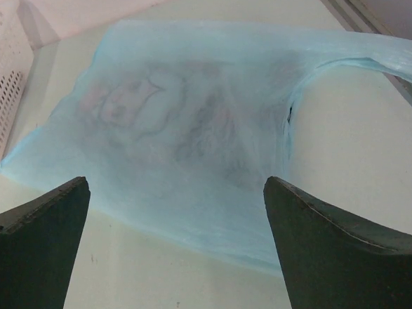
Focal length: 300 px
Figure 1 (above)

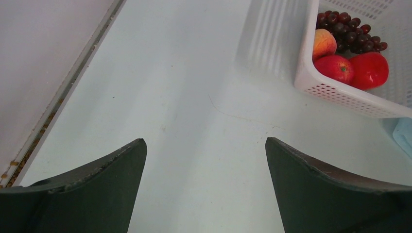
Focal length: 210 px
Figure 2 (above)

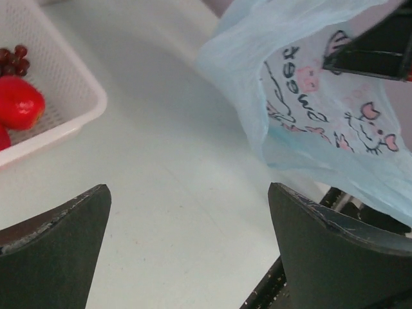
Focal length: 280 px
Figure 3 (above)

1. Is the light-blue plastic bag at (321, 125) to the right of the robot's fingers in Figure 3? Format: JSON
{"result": true}
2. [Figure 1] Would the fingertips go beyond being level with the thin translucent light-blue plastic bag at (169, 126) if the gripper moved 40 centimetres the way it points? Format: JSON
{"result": true}
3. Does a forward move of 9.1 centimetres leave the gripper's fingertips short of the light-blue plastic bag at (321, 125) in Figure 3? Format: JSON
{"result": true}
